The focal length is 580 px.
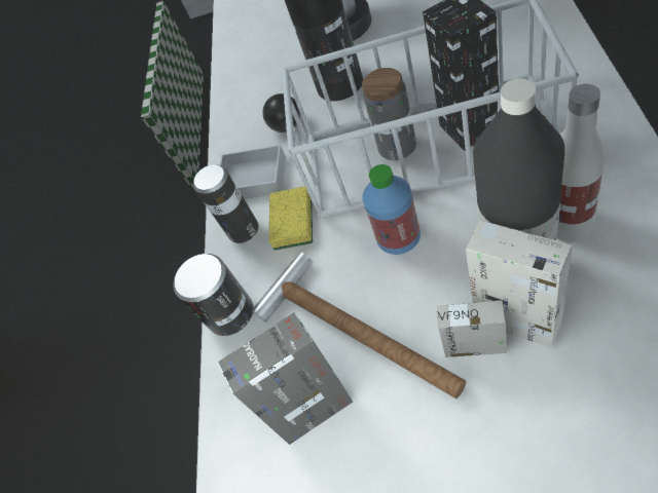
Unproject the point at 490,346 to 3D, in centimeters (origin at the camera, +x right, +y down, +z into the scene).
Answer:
(19.3, 12.0, 69.5)

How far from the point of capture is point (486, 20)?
743 millimetres

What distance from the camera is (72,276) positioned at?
6.770 ft

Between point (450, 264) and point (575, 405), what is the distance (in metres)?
0.238

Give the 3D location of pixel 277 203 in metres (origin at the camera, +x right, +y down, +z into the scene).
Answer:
(-0.081, -0.067, 0.911)

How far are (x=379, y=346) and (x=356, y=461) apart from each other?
14.0cm

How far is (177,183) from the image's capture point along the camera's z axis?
219.4 cm

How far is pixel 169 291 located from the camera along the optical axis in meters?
1.911

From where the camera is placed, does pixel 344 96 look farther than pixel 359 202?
Yes

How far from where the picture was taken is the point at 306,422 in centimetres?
69.9

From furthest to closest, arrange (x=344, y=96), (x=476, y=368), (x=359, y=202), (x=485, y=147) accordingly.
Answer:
(x=344, y=96) > (x=359, y=202) > (x=476, y=368) > (x=485, y=147)

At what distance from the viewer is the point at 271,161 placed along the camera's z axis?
1000mm

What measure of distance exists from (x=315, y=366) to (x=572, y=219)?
0.376m

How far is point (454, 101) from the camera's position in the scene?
83.5cm

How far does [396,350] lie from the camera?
2.367 ft

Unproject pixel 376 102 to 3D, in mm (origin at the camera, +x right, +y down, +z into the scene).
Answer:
(68, -207, 834)

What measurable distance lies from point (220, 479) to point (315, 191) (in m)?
0.443

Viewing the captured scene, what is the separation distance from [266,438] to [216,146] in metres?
0.556

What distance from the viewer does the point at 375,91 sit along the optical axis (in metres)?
0.823

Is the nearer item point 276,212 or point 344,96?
point 276,212

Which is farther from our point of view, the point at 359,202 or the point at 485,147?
the point at 359,202

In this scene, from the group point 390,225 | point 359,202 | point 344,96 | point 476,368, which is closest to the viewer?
point 476,368

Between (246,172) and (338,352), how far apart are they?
1.275ft
